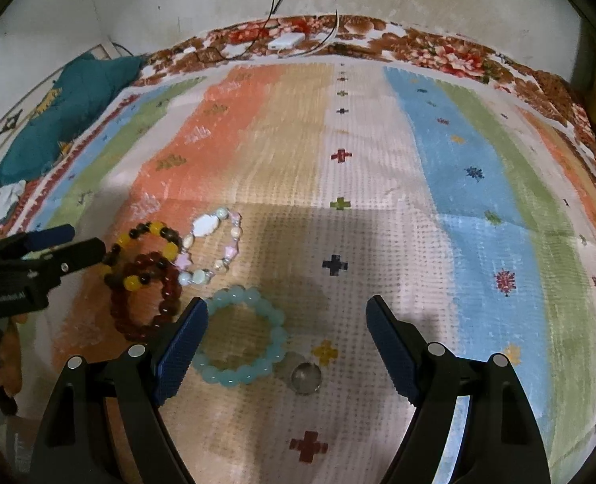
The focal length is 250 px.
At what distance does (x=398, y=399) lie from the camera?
0.108 meters

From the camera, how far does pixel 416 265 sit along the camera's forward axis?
0.501 feet

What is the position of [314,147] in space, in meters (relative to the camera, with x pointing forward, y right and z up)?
(0.237, 0.017, 0.097)

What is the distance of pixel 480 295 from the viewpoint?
134 mm

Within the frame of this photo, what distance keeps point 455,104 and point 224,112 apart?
1.227ft

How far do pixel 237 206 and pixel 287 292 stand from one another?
0.090 meters

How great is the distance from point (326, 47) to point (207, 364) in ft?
2.164

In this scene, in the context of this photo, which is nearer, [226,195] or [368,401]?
[368,401]

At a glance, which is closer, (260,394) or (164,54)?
(260,394)

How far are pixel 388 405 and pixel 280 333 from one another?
3.09 inches

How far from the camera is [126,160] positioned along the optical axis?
10.66 inches

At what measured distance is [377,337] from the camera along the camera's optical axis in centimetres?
9.8

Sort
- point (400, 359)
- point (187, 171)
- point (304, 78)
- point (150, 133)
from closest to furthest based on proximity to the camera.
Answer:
1. point (400, 359)
2. point (187, 171)
3. point (150, 133)
4. point (304, 78)

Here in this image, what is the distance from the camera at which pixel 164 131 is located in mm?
301

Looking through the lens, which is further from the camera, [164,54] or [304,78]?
[164,54]

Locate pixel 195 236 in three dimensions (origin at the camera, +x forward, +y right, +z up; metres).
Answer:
(0.184, -0.082, 0.005)

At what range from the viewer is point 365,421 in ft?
0.340

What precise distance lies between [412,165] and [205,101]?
1.109 feet

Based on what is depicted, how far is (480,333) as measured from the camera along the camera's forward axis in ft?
0.395

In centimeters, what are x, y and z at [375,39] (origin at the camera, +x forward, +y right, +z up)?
(46.7, 21.6, 54.8)

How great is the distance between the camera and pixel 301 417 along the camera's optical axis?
0.358ft

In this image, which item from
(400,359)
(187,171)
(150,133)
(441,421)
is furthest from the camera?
(150,133)

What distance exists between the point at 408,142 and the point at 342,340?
0.217 m
